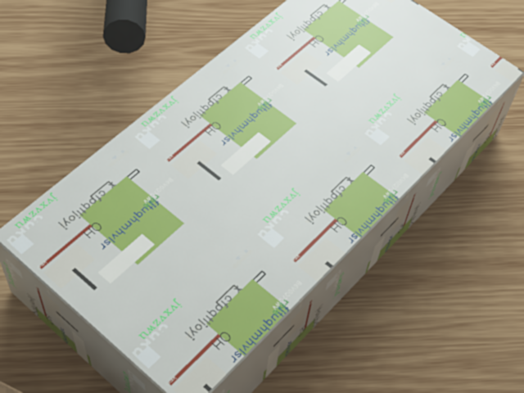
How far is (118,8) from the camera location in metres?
0.492

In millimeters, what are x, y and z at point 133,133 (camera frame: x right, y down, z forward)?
(-63, -31, 470)

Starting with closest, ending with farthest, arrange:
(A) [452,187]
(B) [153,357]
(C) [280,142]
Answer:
(B) [153,357] < (C) [280,142] < (A) [452,187]

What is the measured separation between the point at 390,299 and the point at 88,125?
0.641 ft

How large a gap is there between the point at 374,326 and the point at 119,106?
7.61 inches

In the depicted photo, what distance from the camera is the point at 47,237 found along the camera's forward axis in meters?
0.436

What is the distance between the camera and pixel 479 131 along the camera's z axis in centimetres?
50.7

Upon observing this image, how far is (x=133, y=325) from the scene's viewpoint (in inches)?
16.34

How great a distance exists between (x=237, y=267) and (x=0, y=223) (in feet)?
0.479

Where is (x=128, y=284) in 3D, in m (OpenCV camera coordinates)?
(-0.060, 0.039, 0.425)

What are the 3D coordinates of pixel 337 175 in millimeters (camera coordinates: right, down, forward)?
(37, -10, 464)

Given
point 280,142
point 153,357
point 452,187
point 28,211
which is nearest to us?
point 153,357

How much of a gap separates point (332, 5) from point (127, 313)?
21.3 cm

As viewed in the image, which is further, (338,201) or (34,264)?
(338,201)

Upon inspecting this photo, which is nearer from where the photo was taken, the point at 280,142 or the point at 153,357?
the point at 153,357

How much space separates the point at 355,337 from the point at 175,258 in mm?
106

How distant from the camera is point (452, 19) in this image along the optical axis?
1.975 feet

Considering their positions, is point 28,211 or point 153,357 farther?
point 28,211

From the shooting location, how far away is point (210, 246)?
43.9cm

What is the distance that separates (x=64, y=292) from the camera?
42.2 centimetres

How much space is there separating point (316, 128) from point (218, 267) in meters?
0.093

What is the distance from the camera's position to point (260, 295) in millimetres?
426

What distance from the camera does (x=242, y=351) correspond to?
1.349 ft
